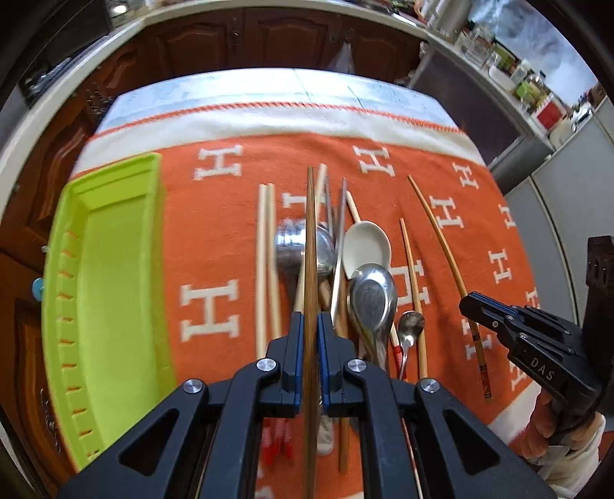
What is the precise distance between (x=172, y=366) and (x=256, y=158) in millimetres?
209

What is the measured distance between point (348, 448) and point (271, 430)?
6.6cm

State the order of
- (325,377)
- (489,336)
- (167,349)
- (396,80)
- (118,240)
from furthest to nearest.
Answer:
(396,80), (489,336), (118,240), (167,349), (325,377)

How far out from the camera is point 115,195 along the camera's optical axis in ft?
0.564

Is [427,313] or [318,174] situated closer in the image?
[427,313]

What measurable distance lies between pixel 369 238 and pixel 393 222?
0.058 meters

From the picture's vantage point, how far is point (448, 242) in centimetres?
23.2

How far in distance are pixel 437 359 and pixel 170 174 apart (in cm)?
32.1

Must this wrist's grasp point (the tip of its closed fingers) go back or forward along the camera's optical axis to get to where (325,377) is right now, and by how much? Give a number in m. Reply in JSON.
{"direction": "back", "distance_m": 0.057}

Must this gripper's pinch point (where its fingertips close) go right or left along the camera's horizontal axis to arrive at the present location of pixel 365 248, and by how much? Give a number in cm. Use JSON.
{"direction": "right", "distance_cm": 5.0}

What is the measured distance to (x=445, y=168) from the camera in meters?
0.280

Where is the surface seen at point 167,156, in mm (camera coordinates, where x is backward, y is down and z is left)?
(-210, -114, 152)

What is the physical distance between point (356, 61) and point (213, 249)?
97.9cm

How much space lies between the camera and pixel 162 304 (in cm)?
15.7

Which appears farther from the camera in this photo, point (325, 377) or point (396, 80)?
point (396, 80)

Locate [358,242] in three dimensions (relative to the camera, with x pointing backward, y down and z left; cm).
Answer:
(-19.0, -1.5, -4.4)

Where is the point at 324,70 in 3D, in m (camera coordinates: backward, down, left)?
(-0.725, -0.772, -0.078)

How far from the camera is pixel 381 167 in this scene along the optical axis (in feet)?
0.819

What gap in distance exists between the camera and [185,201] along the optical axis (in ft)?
0.643

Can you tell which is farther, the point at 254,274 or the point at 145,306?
the point at 254,274

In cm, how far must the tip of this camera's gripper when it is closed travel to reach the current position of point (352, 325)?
5.4

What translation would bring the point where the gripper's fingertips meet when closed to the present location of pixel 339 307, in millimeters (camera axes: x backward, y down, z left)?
(-45, 1, -26)

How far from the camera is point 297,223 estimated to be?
0.201 meters

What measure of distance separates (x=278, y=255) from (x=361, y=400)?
0.128 meters

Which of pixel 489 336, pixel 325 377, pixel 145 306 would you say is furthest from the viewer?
pixel 489 336

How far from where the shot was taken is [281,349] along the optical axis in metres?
0.090

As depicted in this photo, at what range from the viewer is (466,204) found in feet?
0.865
